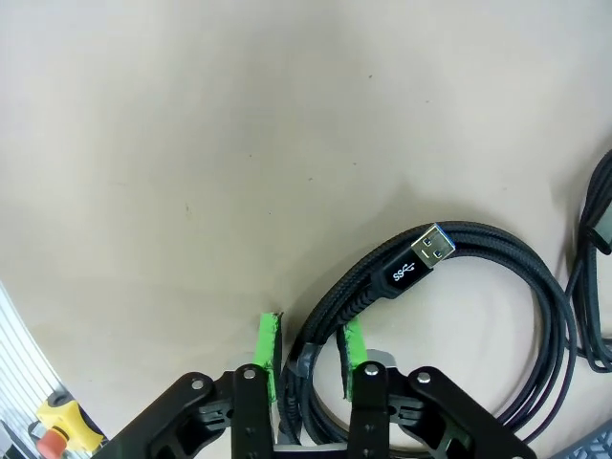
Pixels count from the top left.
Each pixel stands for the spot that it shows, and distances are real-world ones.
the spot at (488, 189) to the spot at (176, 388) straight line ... 5.8 in
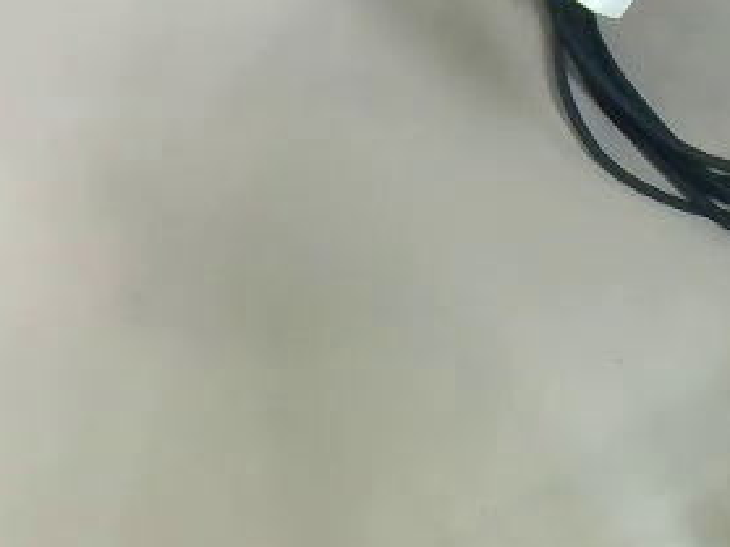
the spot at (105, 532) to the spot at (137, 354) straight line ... 2.6 in
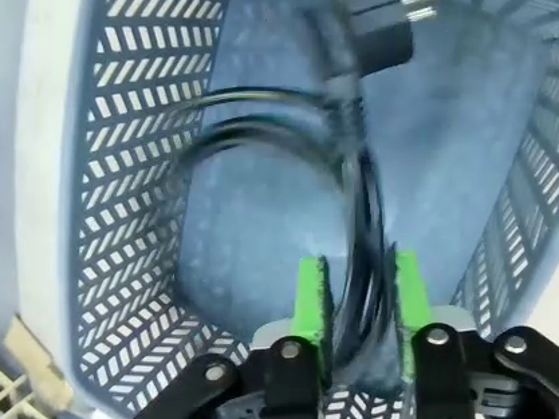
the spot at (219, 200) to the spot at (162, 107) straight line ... 3.5 in
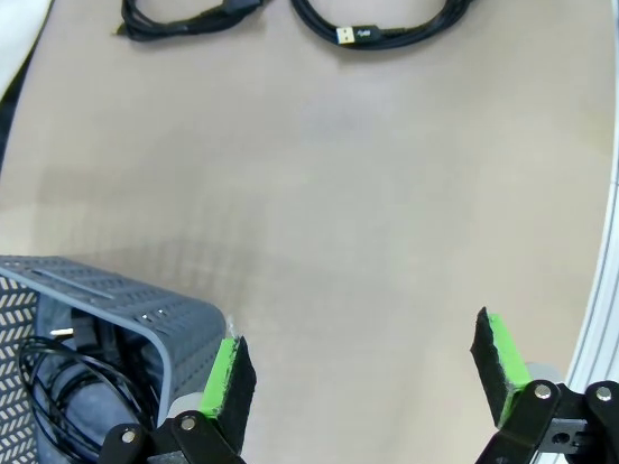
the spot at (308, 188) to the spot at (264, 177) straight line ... 1.5 in
